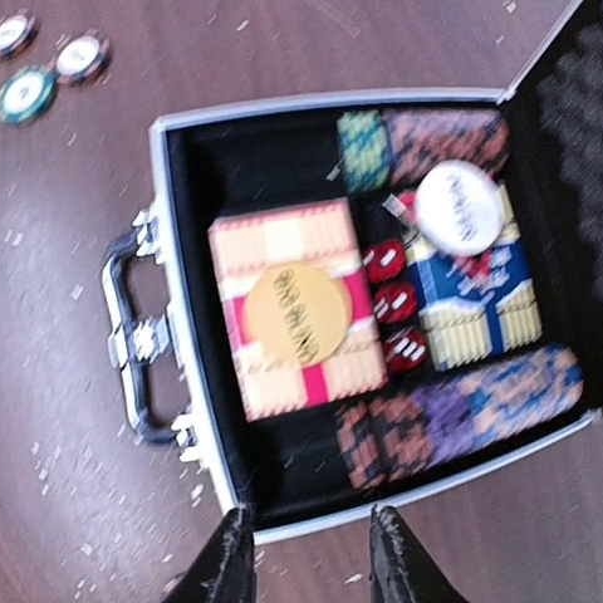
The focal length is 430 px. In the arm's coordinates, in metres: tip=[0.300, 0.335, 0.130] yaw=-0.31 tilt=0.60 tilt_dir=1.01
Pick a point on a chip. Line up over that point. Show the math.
Chip: at (25, 97)
Going straight down, the gripper lands at: (276, 451)
Error right in the image ≈ -0.159 m
Error up in the image ≈ 0.201 m
Image right, in the arm's axes = (cos(yaw), sin(yaw)) = (cos(-0.31), sin(-0.31)) = (0.952, -0.305)
Image up, in the arm's axes = (-sin(yaw), cos(yaw)) = (0.305, 0.952)
Move = error right * image right + error up * image up = -0.159 * (0.952, -0.305) + 0.201 * (0.305, 0.952) = (-0.090, 0.240) m
New position = tip + move = (0.300, 0.335) + (-0.090, 0.240) = (0.210, 0.575) m
Length of the move = sqrt((-0.090)^2 + 0.240^2) = 0.256 m
Lined up already (within 0.02 m)? 0.256 >= 0.02, so no
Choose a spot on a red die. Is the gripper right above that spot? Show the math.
Red die: at (396, 302)
Going straight down, the gripper lands at: (276, 451)
Error right in the image ≈ 0.058 m
Error up in the image ≈ 0.070 m
Image right, in the arm's axes = (cos(yaw), sin(yaw)) = (cos(-0.31), sin(-0.31)) = (0.952, -0.305)
Image up, in the arm's axes = (-sin(yaw), cos(yaw)) = (0.305, 0.952)
Move = error right * image right + error up * image up = 0.058 * (0.952, -0.305) + 0.070 * (0.305, 0.952) = (0.077, 0.049) m
New position = tip + move = (0.300, 0.335) + (0.077, 0.049) = (0.377, 0.384) m
Length of the move = sqrt(0.077^2 + 0.049^2) = 0.091 m
Lined up (within 0.02 m)? 0.091 >= 0.02, so no
